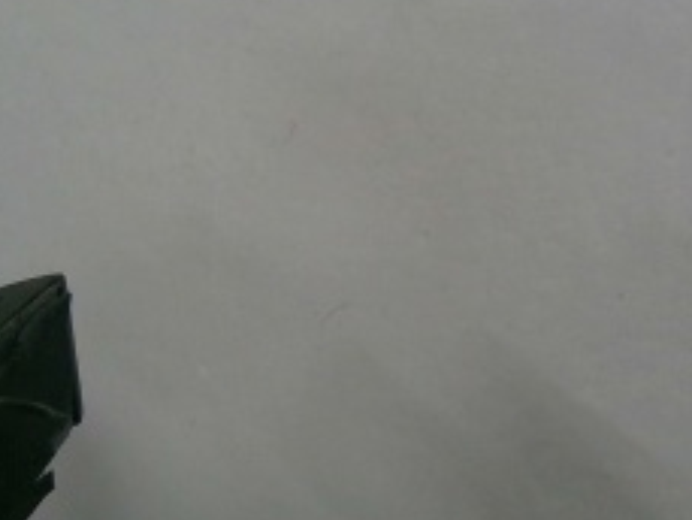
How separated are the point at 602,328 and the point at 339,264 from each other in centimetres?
5.7

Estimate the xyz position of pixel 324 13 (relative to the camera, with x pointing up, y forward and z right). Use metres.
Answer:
(0.065, 0.173, -0.006)

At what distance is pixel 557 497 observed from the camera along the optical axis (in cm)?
12.8

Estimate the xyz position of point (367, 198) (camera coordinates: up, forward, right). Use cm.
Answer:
(1.4, 15.3, 0.5)

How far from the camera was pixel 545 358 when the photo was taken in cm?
13.8

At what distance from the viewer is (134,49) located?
0.563ft

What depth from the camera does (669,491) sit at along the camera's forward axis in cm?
12.7

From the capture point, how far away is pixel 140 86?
0.17m

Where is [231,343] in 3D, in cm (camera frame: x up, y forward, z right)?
(-1.8, 14.2, -2.5)

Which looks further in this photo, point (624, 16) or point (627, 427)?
point (624, 16)

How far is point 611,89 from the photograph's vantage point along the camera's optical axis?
16.0cm

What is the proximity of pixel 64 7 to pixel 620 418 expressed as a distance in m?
0.17

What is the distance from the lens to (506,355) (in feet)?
0.45

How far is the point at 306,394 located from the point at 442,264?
0.04m

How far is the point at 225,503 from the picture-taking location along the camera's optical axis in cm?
13.0

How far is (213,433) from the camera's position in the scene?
0.14 meters

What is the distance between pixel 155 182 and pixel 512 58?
93 millimetres

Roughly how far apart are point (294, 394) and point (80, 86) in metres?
0.10

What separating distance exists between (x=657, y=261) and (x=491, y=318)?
3.9cm

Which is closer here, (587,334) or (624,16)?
(587,334)

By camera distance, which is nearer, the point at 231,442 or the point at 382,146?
the point at 231,442
